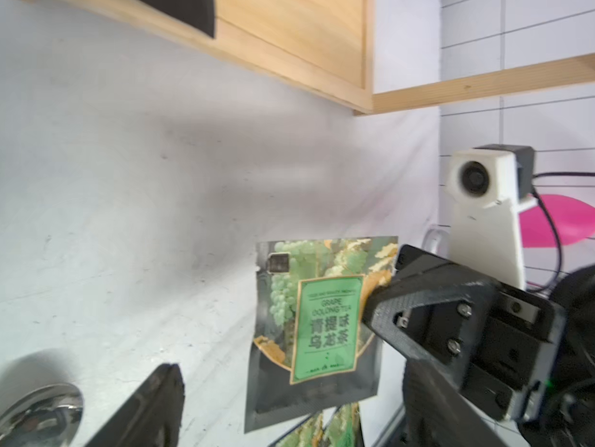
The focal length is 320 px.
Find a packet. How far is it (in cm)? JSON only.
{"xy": [314, 354], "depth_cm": 15.1}
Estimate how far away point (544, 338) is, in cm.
16.2
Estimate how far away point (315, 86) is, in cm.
27.6
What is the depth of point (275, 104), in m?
0.273
